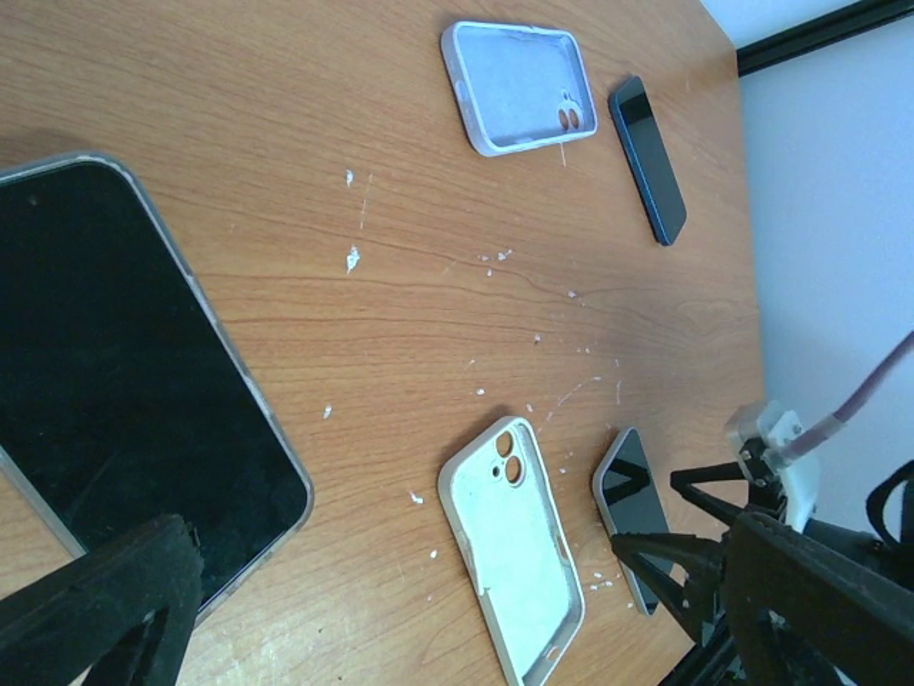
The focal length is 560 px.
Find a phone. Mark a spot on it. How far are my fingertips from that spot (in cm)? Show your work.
Where the fingertips would meet: at (460, 549), depth: about 9.5 cm
Phone: at (650, 159), depth: about 50.3 cm
Forward = object depth - fingertip depth = 50.3 - 9.5 = 40.8 cm
Right of the fingertips: about 17.8 cm
Down from the fingertips: about -20.2 cm
Distance = sqrt(forward^2 + right^2 + down^2) = sqrt(40.8^2 + 17.8^2 + (-20.2)^2) = 48.9 cm
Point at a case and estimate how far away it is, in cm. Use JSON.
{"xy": [517, 105], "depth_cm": 36.2}
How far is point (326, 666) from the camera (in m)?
0.23
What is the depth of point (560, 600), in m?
0.36
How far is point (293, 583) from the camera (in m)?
0.23
